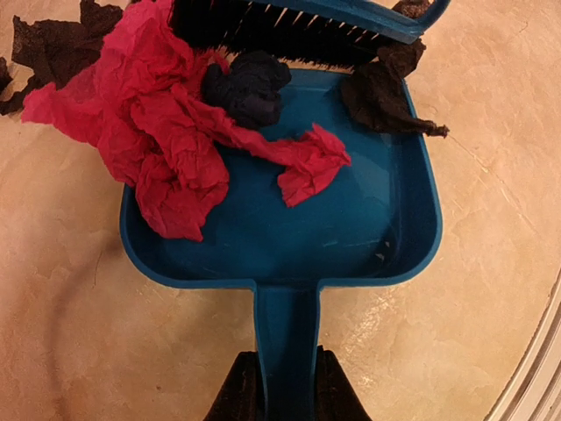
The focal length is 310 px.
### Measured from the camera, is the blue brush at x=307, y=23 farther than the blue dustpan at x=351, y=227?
no

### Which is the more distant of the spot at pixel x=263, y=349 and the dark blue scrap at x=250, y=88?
the dark blue scrap at x=250, y=88

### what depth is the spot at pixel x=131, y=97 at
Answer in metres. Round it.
about 0.10 metres

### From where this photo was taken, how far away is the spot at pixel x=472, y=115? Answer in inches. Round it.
about 6 inches

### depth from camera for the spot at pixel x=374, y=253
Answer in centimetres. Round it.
about 12 centimetres

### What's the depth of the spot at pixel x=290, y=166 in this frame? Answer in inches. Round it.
about 5 inches

